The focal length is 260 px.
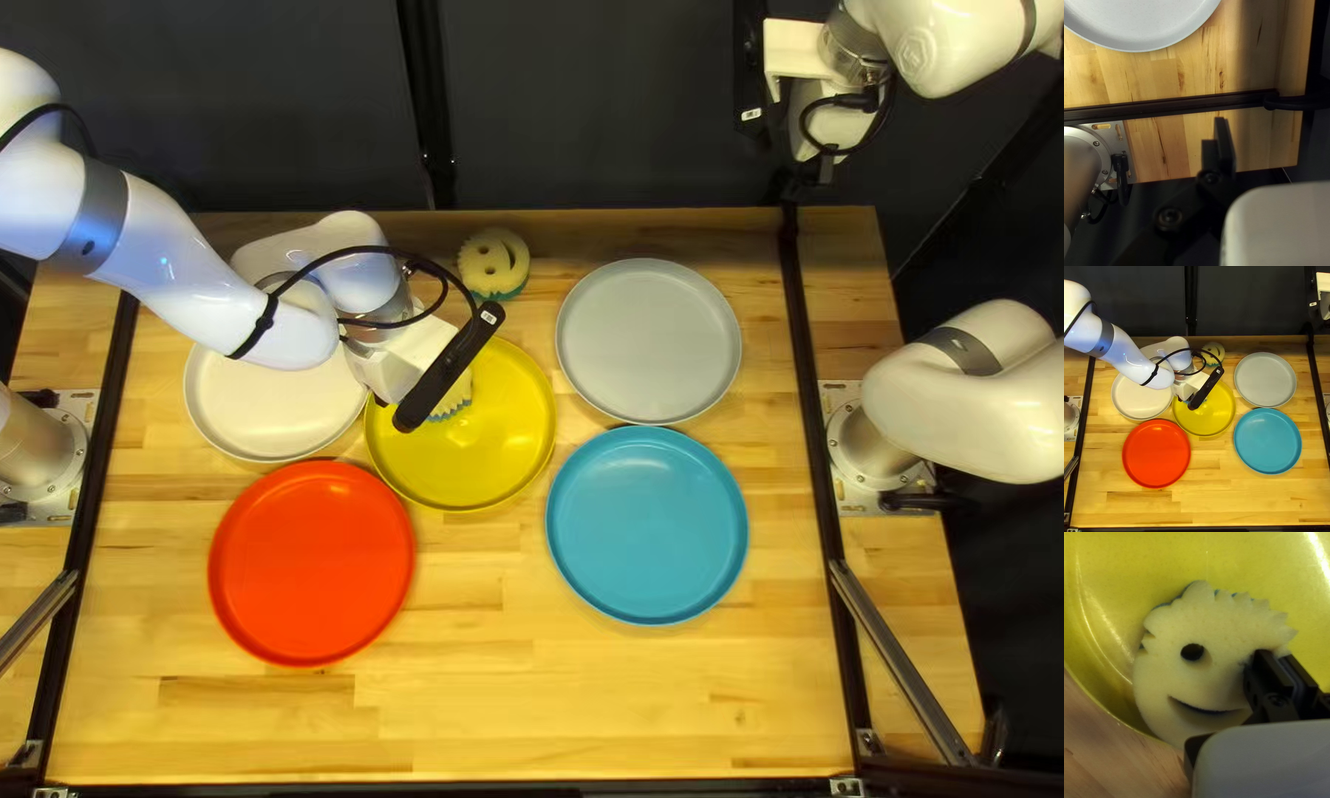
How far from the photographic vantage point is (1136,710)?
0.18 m

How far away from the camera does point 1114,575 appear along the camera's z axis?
0.17 m

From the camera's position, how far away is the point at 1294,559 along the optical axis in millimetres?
180

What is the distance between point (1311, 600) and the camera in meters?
0.19

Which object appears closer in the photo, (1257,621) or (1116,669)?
(1257,621)

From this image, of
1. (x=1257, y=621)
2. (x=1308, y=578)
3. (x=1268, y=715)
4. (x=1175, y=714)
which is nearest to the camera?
(x=1268, y=715)

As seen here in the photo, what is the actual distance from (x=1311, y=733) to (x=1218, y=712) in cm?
9.7

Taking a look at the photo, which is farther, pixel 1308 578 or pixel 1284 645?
pixel 1308 578

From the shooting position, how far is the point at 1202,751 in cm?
7.6

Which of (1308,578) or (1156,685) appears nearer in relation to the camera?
(1156,685)

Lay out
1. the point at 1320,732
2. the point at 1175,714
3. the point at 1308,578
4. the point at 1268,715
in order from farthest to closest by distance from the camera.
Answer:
the point at 1308,578, the point at 1175,714, the point at 1268,715, the point at 1320,732

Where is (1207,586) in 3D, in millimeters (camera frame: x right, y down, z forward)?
(5, -41, 139)

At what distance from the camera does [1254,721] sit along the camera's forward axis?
4.35 inches

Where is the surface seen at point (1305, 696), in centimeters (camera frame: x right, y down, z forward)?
(4.8, 1.4, 12.4)

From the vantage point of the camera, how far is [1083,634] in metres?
0.17

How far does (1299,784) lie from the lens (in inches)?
2.54

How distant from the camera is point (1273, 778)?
0.07m

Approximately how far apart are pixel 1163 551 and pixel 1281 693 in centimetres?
11.2

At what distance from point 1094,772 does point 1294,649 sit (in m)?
0.19

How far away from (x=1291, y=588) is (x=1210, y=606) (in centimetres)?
7.4

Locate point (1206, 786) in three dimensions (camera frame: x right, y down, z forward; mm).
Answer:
(2, 31, 66)

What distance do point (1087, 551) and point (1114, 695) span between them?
0.312 feet

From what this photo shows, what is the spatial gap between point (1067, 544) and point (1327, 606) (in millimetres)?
176
